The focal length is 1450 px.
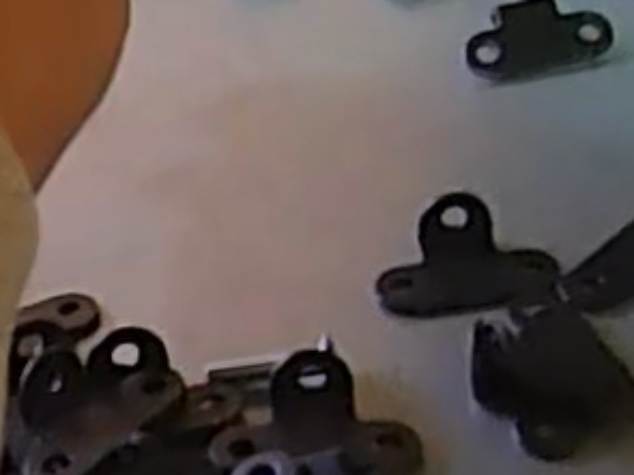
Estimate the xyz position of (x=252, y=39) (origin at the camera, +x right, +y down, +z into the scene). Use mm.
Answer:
(-14, -42, 306)

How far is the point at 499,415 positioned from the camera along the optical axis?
210mm

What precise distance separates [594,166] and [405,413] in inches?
2.87

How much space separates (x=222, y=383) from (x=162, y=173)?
0.205 feet

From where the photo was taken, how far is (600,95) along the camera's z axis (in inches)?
10.89

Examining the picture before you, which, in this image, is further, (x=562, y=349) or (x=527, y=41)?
(x=527, y=41)

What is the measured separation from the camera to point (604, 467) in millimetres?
202

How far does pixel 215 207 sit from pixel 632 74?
0.279 ft

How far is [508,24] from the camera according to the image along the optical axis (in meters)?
0.29

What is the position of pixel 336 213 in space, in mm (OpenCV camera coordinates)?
(3, -4, 257)

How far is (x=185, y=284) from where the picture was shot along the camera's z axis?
0.24 m

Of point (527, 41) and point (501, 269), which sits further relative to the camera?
point (527, 41)

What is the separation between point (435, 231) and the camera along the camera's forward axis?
0.24 m

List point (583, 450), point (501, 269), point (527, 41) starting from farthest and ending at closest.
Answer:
1. point (527, 41)
2. point (501, 269)
3. point (583, 450)

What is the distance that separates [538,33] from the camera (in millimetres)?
287

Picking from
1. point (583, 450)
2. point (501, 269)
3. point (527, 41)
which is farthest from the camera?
point (527, 41)

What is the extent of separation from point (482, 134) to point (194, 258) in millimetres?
61

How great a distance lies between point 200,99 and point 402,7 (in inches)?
2.09

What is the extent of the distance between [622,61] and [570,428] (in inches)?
3.95

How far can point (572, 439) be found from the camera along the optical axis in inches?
8.12

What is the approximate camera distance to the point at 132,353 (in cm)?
21.9

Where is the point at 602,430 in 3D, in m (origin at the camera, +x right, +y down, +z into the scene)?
(0.040, 0.027, 0.206)
